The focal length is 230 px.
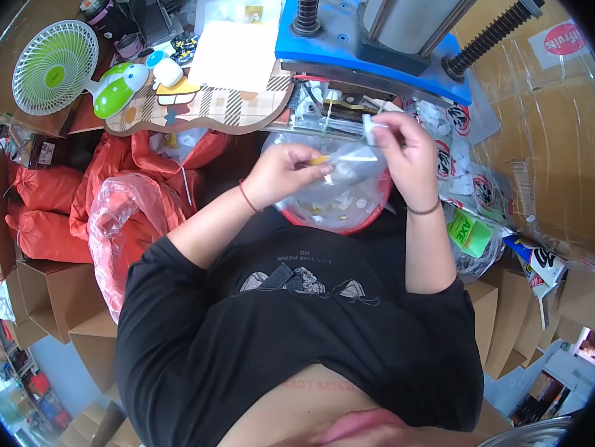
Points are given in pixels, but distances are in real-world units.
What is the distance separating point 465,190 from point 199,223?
51.3 centimetres

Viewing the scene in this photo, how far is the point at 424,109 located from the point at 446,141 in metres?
0.09

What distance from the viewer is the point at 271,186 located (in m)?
0.30

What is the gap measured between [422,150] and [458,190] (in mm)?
262

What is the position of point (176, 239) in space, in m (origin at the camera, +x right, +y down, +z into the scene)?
(-0.185, 0.024, 0.314)

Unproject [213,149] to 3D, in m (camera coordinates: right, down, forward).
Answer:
(-0.221, -0.196, 0.551)

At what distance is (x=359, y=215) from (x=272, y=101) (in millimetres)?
398

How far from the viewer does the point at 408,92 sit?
0.847 ft

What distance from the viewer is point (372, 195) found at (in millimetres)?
594

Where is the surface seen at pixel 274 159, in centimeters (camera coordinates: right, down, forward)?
(-3.0, -8.6, 29.9)

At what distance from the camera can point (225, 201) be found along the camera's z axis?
12.38 inches

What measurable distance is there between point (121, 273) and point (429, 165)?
24.07 inches

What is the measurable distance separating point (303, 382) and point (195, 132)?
62.0 centimetres

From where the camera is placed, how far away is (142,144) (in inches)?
20.01

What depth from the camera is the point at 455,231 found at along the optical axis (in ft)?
1.49

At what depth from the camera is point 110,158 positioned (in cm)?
54.2

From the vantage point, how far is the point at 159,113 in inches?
15.55

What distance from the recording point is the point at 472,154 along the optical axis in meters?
0.32
